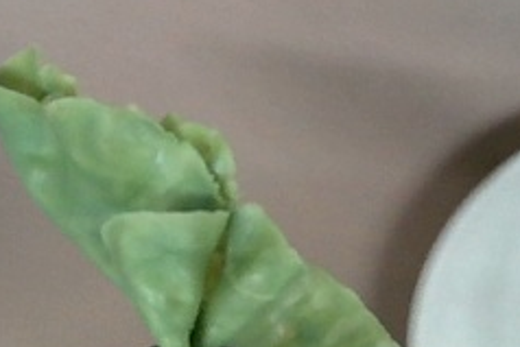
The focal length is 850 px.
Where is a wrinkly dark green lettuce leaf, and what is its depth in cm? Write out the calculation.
Location: (136, 186)
Edge pixels: (146, 323), (269, 218)
Apparent span = sqrt((269 - 146)**2 + (323 - 218)**2) = 162 px
True span ~ 3.1 cm
Distance = focal length * true span / apparent span = 850 * 3.1 / 162 = 16.3 cm
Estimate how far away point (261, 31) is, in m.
0.34
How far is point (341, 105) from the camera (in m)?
0.35
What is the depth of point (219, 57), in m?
0.35
